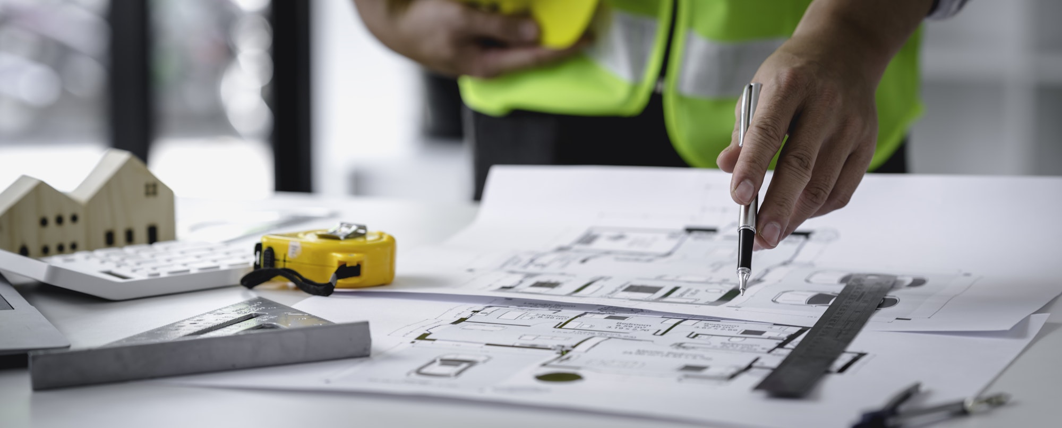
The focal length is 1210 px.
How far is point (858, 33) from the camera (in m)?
0.762
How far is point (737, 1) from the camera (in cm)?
100.7
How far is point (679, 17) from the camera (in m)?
1.023
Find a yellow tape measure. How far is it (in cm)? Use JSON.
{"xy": [325, 258], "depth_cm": 69.3}
